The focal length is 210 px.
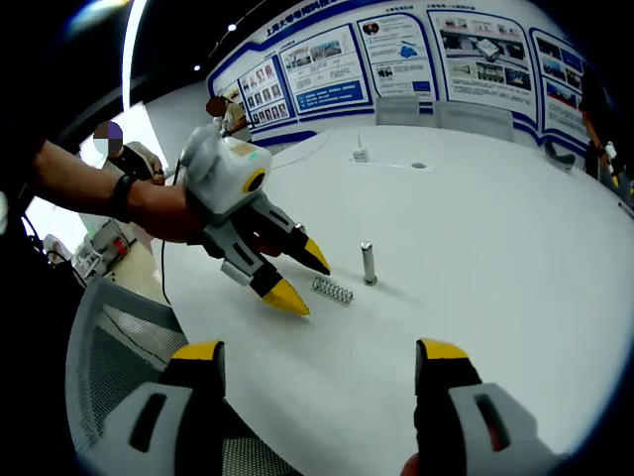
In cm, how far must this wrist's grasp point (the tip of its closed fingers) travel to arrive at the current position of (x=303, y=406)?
9.3

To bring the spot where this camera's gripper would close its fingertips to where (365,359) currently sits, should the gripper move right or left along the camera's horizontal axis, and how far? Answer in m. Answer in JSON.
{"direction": "right", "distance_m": 0.038}

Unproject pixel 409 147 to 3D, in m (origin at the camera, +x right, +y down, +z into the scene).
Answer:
(0.297, -0.330, 0.601)

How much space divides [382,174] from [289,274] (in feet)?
1.12

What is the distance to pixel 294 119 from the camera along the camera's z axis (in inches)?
105.83

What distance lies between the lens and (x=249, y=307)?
0.853 ft

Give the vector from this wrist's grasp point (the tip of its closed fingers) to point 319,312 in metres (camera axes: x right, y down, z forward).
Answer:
(-0.006, 0.016, 0.106)

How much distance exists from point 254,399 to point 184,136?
495.2cm

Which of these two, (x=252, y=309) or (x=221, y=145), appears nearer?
(x=221, y=145)

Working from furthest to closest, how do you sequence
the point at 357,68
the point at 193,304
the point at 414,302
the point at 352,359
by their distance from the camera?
the point at 357,68, the point at 193,304, the point at 414,302, the point at 352,359

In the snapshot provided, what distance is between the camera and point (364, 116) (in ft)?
6.78

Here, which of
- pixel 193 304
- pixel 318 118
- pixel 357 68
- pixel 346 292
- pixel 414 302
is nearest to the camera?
pixel 414 302

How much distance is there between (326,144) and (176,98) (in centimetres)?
461.8

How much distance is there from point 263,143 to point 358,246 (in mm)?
3870

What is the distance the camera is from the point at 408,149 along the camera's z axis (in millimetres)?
588

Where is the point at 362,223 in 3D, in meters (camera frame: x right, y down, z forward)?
(0.068, -0.036, 0.340)

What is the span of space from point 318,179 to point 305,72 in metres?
2.53

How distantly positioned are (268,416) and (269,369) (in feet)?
0.17

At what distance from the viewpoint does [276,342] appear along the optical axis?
21.2 centimetres

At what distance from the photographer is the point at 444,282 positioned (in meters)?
0.21

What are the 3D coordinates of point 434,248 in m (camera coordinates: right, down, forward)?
(0.157, 0.004, 0.259)

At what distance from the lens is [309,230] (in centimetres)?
36.1

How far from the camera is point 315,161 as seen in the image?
0.67 meters

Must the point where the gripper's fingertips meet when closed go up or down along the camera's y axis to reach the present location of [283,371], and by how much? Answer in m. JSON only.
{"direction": "down", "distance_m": 0.067}

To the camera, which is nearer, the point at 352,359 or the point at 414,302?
the point at 352,359

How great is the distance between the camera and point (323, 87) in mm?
2057

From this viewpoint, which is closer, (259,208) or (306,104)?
(259,208)
